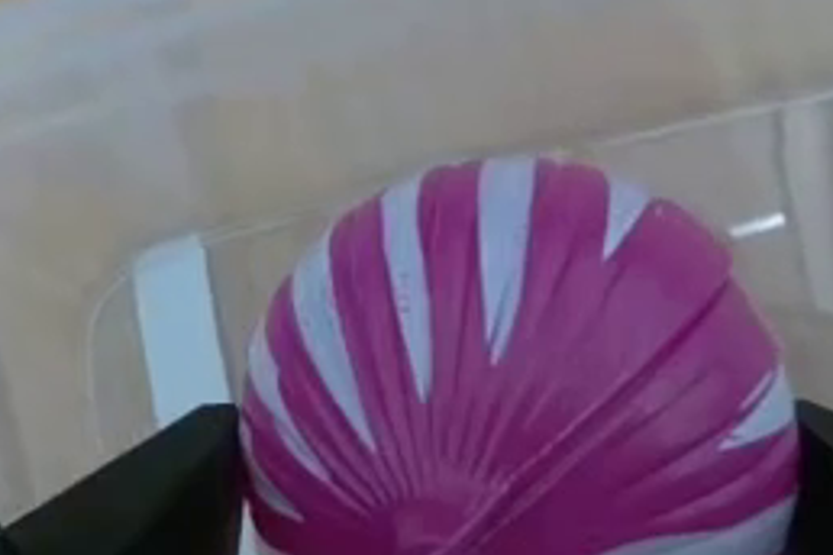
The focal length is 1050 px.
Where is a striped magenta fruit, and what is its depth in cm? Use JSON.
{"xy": [521, 437], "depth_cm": 8.7}
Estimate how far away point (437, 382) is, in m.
0.089
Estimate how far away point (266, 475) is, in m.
0.097
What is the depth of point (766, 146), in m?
0.141
